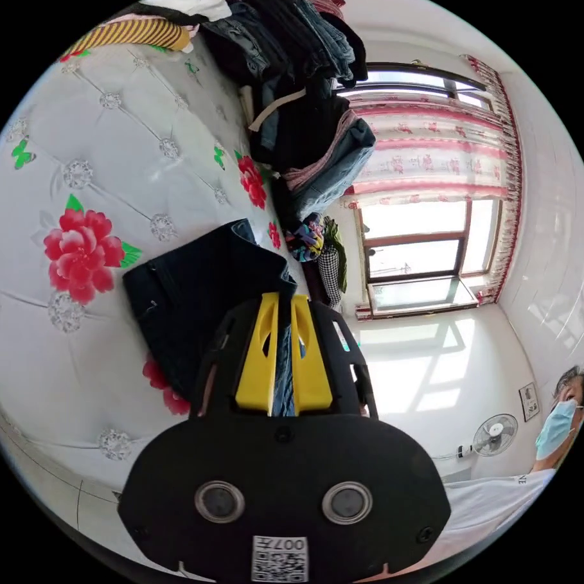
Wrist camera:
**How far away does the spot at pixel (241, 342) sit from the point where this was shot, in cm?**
8.2 cm.

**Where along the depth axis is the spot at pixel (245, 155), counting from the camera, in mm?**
348 mm.

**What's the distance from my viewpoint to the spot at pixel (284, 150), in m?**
0.378 m.

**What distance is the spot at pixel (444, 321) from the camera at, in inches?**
69.7 in.

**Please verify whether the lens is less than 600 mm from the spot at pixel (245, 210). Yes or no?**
Yes.

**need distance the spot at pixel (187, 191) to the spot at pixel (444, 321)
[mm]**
2634 mm.

